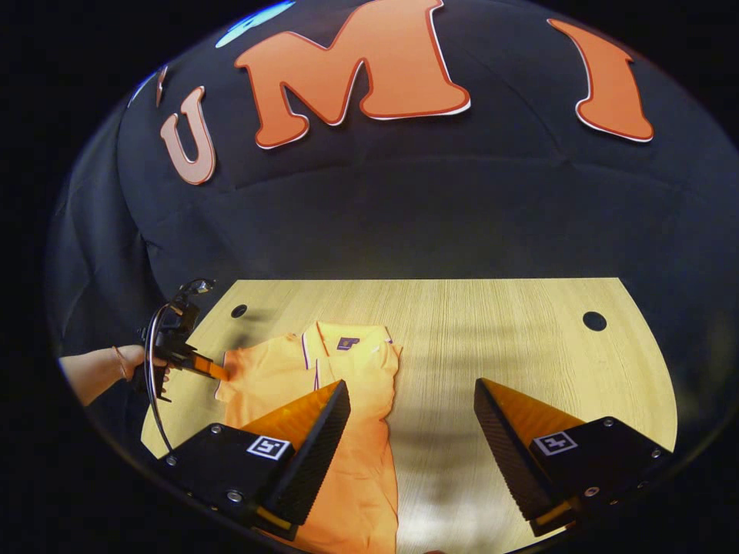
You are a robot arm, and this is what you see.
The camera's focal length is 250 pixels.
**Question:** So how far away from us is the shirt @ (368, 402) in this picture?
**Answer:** Depth: 0.303 meters.

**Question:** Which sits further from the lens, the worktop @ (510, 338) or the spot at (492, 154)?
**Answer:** It's the worktop @ (510, 338).

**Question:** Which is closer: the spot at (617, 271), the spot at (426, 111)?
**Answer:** The spot at (426, 111), by the look of it.

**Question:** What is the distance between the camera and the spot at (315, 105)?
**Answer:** Roughly 0.278 meters.

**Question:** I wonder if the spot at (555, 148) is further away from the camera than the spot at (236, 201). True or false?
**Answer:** False.

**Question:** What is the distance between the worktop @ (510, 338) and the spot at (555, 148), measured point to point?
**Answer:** About 0.342 meters apart.

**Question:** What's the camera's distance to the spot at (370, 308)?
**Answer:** Roughly 0.498 meters.

